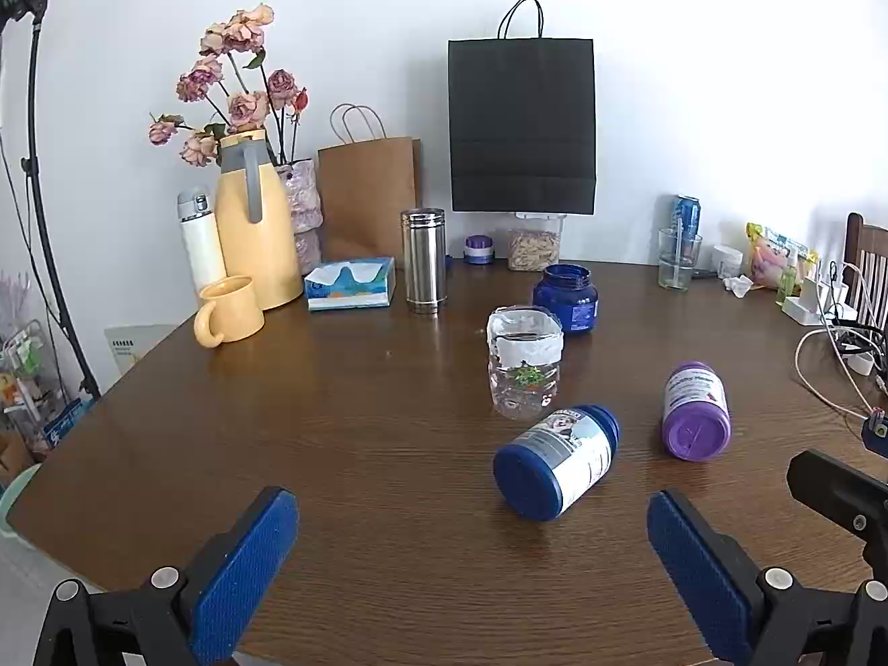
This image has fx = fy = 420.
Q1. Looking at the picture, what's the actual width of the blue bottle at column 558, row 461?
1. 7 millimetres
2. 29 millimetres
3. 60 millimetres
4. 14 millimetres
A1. 3. 60 millimetres

